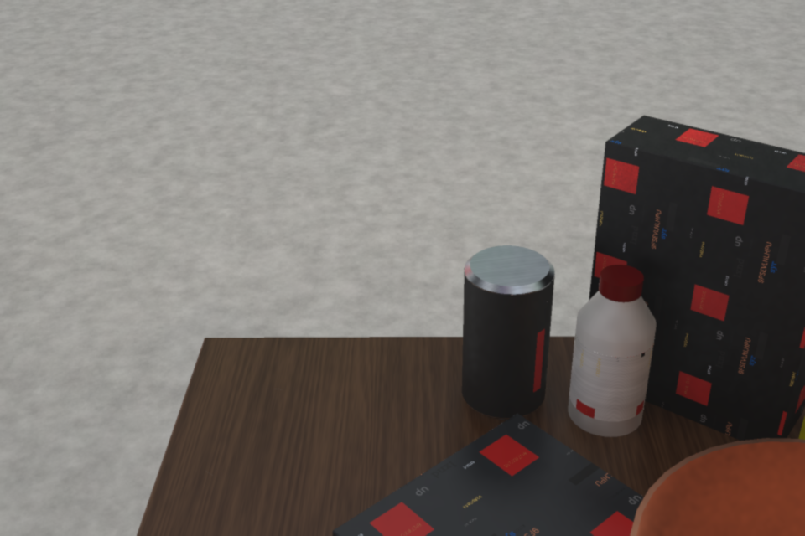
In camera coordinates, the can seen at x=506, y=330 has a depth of 662 millimeters.
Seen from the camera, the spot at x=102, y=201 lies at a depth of 2904 millimeters.
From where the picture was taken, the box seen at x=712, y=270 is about 639 millimeters away.
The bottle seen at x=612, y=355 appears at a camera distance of 653 millimeters.
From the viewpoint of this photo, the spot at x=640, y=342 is 649 millimeters away.
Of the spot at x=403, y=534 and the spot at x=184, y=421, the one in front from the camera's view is the spot at x=403, y=534.
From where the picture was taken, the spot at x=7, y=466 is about 1882 millimeters away.
